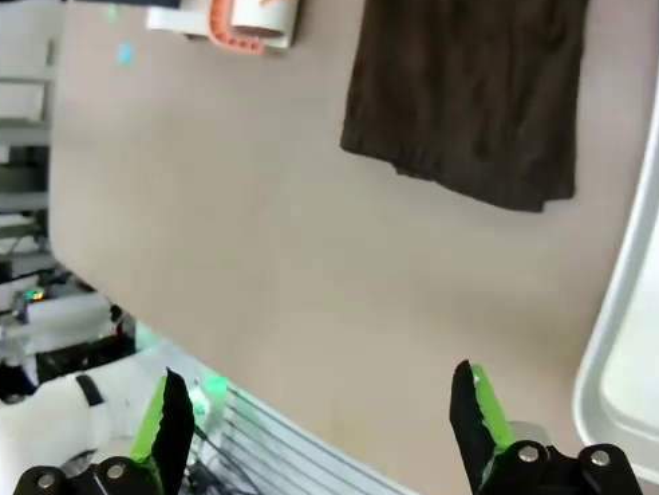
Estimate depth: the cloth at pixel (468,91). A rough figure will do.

Its depth is about 29 cm.

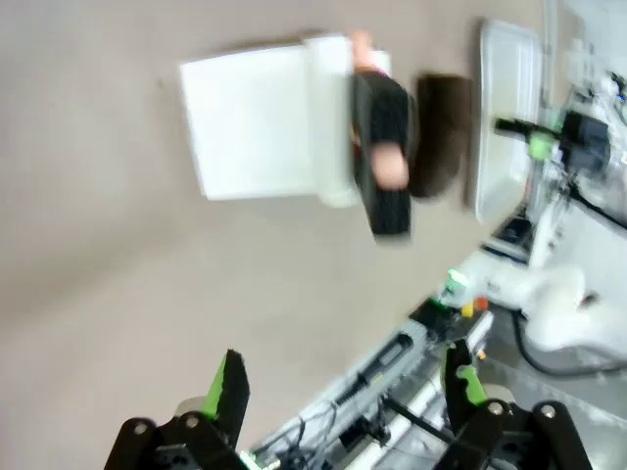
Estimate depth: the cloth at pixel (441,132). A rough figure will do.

Its depth is about 39 cm.

